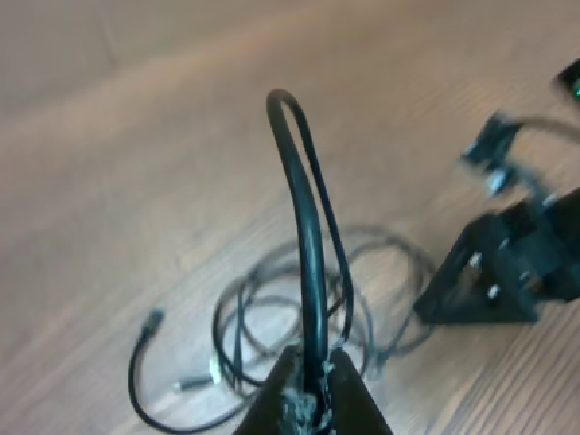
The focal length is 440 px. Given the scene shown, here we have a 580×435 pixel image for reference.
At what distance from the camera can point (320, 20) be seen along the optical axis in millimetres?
649

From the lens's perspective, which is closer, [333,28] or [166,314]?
[166,314]

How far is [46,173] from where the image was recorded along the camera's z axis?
0.491 metres

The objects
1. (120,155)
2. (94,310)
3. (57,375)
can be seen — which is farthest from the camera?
(120,155)

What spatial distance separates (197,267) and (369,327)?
0.183 m

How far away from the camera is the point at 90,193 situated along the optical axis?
0.483 m

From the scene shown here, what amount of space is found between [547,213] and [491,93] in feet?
1.266

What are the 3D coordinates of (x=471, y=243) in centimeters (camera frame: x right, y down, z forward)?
(11.2, 1.6, 26.2)

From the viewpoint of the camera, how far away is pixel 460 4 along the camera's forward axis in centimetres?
69.4

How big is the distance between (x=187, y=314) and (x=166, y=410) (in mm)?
85

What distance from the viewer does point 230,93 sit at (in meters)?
0.565

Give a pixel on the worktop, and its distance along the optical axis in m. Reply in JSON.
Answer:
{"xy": [54, 134], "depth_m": 0.517}

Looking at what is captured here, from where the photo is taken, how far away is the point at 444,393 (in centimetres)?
40.2

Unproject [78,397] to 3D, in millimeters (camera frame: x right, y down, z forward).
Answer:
(-180, 154, 386)

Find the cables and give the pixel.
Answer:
(306, 243)

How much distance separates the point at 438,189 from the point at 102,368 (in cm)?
39.8

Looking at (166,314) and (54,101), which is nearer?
(166,314)

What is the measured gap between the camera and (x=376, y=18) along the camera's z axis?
66.1 centimetres

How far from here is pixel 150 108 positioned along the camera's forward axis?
0.544 m
